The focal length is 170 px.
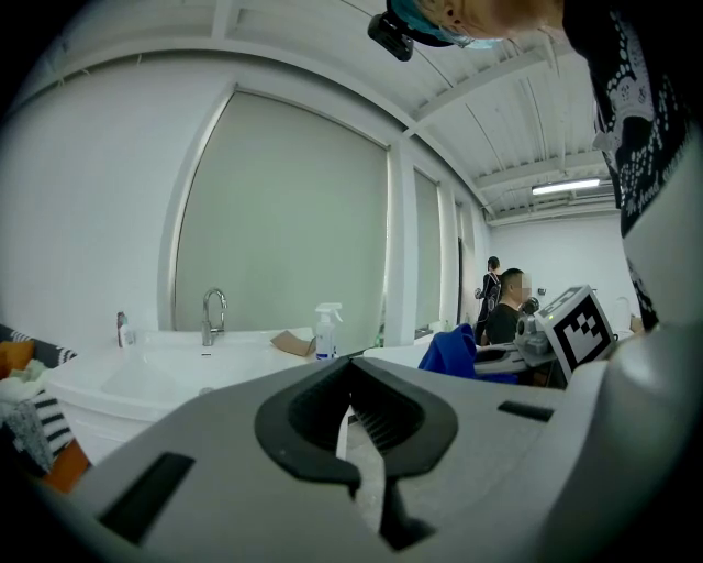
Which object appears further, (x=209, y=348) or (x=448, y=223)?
(x=448, y=223)

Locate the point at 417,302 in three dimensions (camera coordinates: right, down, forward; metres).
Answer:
(0.815, 0.294, 1.930)

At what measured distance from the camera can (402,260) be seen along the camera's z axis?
1496 millimetres

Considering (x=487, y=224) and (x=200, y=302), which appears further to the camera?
(x=487, y=224)

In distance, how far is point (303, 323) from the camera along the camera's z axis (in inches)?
44.26

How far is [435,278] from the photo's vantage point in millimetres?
2152

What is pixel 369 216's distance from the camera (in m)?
1.473

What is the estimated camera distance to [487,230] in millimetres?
3262

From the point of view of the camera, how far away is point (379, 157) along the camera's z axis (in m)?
1.575

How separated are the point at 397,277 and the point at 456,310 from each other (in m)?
1.342

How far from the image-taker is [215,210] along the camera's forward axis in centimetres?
79.0

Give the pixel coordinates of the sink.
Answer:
[143,368]

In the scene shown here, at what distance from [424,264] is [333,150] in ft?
5.361

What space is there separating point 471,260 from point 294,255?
9.947 ft

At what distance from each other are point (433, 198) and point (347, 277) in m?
1.911

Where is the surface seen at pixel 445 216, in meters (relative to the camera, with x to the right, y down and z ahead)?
(1.424, -0.956, 2.220)

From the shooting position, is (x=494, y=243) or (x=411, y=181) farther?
(x=494, y=243)

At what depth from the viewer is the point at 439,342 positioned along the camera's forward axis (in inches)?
5.30
